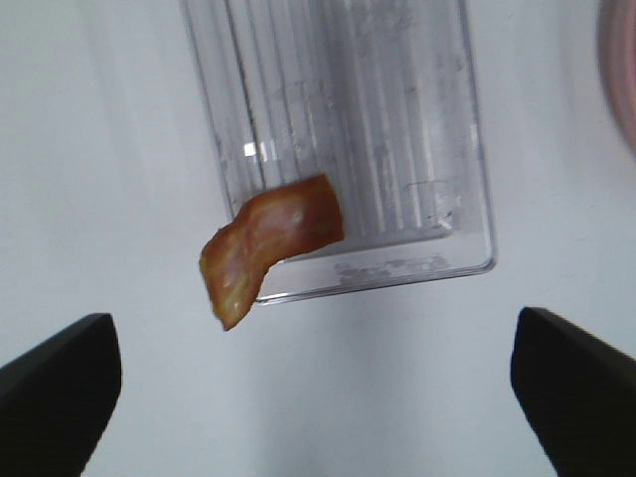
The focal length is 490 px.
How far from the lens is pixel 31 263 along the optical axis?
29.4 centimetres

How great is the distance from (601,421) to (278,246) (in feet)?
0.702

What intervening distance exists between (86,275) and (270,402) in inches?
5.44

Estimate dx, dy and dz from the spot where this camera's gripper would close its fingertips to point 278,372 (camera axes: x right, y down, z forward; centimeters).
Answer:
(-2.4, 6.7, 19.1)

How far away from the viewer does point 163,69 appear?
0.914 ft

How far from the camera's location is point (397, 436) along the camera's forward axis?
32.1 centimetres

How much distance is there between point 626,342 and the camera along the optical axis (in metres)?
0.315

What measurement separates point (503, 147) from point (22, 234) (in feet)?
0.945

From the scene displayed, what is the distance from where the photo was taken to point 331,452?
1.055 feet

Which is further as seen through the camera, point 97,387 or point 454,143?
point 454,143

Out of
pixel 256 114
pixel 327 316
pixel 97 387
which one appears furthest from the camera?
pixel 327 316

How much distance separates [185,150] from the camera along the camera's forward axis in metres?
0.286

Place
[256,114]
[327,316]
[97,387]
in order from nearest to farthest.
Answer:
1. [97,387]
2. [256,114]
3. [327,316]

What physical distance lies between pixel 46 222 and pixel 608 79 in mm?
338

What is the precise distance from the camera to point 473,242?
30.1 centimetres

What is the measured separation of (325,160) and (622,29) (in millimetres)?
173

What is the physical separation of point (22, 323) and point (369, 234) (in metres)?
0.217

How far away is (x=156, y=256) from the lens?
29.6 centimetres

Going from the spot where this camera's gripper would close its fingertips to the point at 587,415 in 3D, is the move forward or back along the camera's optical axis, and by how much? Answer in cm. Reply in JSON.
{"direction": "back", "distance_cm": 2.7}

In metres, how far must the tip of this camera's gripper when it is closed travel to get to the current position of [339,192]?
0.179

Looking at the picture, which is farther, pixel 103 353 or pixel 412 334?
pixel 412 334

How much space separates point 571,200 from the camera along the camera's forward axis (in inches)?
11.76

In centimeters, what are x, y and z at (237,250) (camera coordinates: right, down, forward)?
(-3.8, 1.7, 23.6)

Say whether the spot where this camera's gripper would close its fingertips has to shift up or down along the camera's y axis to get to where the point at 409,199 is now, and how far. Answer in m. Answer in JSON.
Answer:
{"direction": "up", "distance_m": 0.042}

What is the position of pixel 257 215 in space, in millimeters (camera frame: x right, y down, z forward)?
(-33, -1, 280)

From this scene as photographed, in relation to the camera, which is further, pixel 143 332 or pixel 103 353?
pixel 143 332

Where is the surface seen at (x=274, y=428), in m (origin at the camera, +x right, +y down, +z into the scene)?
(-0.027, 0.137, 0.318)
